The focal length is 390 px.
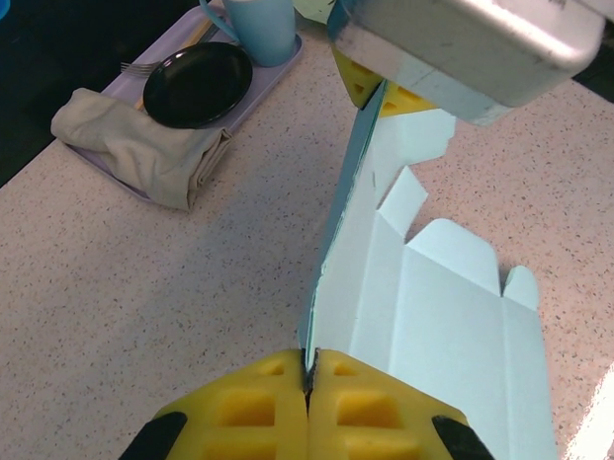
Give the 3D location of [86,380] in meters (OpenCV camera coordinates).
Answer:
(-0.216, 0.148, 0.371)

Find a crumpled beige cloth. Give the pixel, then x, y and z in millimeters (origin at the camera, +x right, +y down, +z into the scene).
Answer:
(135, 147), at (-191, -92, 426)

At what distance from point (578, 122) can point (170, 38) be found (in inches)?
21.58

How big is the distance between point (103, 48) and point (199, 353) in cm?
44.4

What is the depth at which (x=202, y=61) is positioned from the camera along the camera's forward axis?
1.730 ft

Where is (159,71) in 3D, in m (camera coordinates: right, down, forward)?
(-0.202, -0.217, 0.522)

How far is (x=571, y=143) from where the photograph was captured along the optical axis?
39.6 cm

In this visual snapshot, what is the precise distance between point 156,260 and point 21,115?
282mm

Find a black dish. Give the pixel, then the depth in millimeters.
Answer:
(197, 84), 513 millimeters

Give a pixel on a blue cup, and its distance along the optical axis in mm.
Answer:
(260,19), 444 mm

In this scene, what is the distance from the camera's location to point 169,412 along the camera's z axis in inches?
2.49

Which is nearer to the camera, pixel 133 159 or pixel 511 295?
pixel 511 295

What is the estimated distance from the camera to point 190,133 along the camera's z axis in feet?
1.536

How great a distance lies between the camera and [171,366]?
0.363 meters

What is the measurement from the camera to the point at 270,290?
0.381 metres

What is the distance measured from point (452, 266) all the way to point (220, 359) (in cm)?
22.4

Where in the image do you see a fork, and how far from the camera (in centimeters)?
(135,65), 54.9 centimeters

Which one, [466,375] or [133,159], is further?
[133,159]

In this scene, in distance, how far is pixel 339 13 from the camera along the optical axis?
0.069 m

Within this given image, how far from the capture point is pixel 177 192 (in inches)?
16.13

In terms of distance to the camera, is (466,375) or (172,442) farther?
(466,375)
